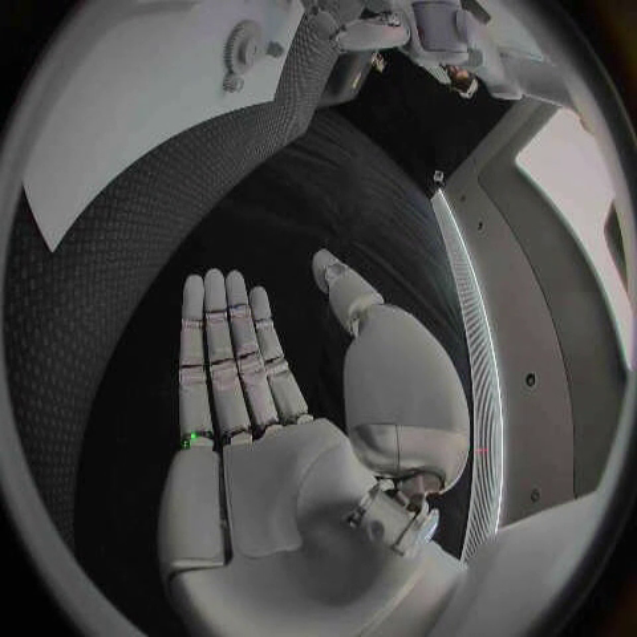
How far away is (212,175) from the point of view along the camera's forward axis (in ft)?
0.749

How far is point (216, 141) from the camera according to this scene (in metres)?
0.189

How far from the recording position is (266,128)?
299 millimetres

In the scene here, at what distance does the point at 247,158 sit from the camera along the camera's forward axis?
1.001 feet

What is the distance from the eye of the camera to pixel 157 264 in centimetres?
19.0

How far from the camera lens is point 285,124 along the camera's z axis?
1.233 feet

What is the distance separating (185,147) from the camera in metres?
0.141

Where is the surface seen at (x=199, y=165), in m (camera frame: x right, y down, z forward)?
(-0.157, -0.171, 0.184)

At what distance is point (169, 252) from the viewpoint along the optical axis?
0.209 metres

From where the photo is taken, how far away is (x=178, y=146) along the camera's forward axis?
5.13 inches
